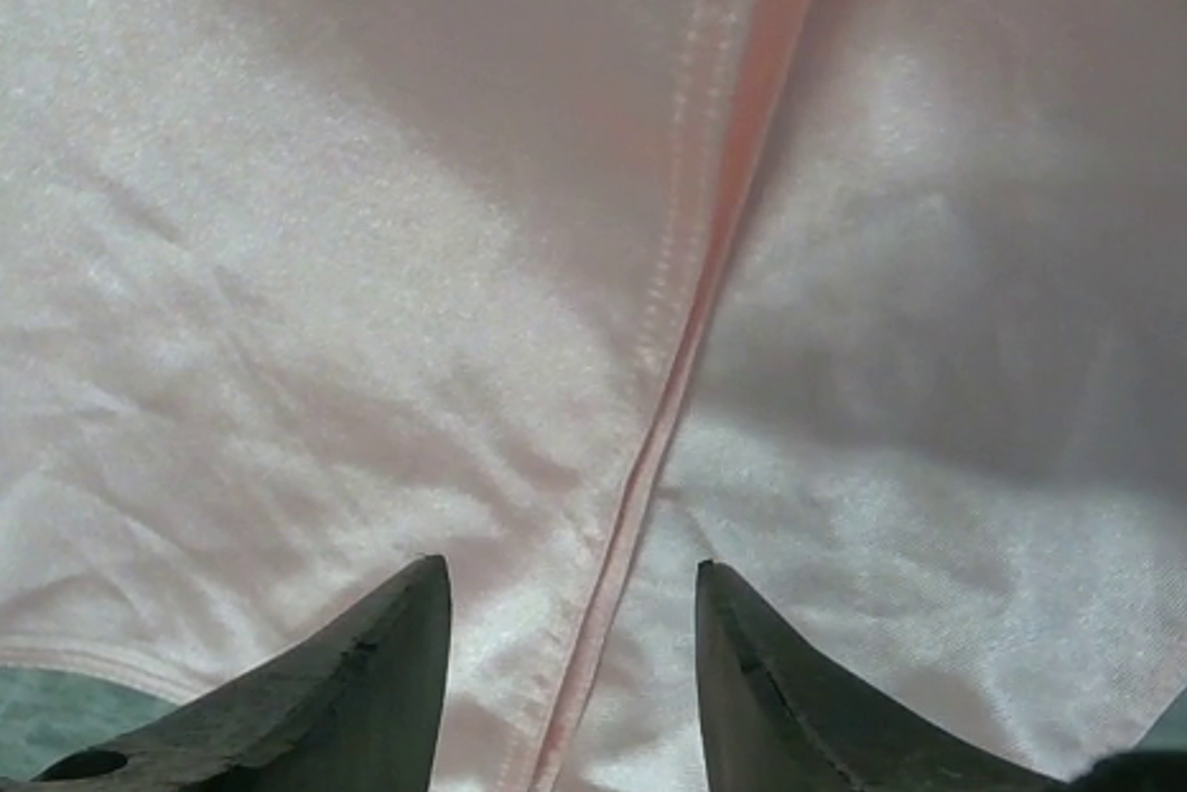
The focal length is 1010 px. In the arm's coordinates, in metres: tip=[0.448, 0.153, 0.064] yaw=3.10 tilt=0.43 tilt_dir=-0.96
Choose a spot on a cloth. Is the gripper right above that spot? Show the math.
Cloth: at (253, 220)
Spot straight below the gripper: (642, 440)
Gap right in the picture ≈ -0.074 m
Gap up in the picture ≈ 0.037 m
Picture right, in the arm's axes = (cos(yaw), sin(yaw)) = (cos(3.10), sin(3.10)) = (-0.999, 0.042)
Picture up, in the arm's axes = (-sin(yaw), cos(yaw)) = (-0.042, -0.999)
Move = gap right × picture right + gap up × picture up = -0.074 × (-0.999, 0.042) + 0.037 × (-0.042, -0.999) = (0.072, -0.040) m
New position = tip + move = (0.448, 0.153) + (0.072, -0.040) = (0.520, 0.113) m
Distance to move = √(0.072² + (-0.040)²) = 0.082 m
Lined up (within 0.02 m)? 0.082 ≥ 0.02, so no
